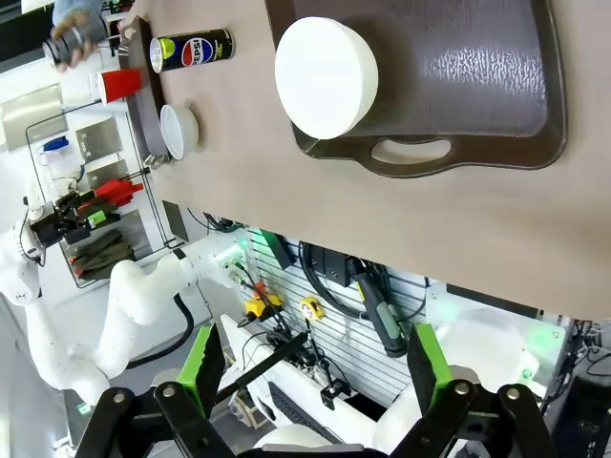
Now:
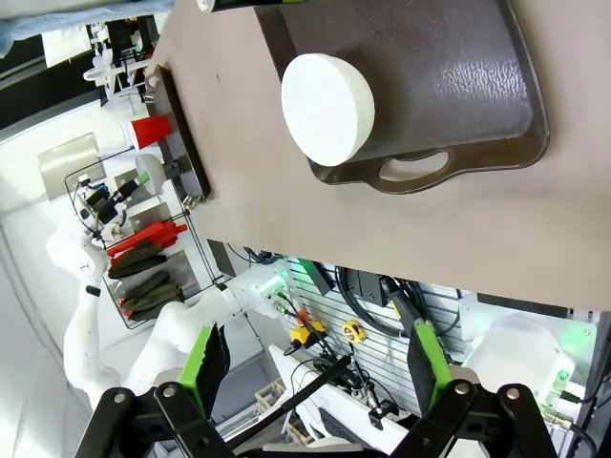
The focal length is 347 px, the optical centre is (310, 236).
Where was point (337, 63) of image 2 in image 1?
[346, 30]
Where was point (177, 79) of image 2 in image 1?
[155, 32]
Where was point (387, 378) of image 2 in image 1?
[341, 357]
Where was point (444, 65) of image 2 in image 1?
[462, 52]
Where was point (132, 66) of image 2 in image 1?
[107, 17]
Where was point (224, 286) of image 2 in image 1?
[182, 254]
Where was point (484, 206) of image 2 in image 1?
[480, 201]
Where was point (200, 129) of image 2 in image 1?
[174, 86]
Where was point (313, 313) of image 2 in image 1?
[270, 286]
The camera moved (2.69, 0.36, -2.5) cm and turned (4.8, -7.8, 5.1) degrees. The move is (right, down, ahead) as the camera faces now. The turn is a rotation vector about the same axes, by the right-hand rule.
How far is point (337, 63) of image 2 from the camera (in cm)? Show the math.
Match in image 1: (346, 30)
Lens distortion: too large to triangulate
Depth by eye ≈ 28.1 cm
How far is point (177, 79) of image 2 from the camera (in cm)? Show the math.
Match in image 1: (155, 32)
Lens distortion: too large to triangulate
Depth by eye ≈ 74.0 cm
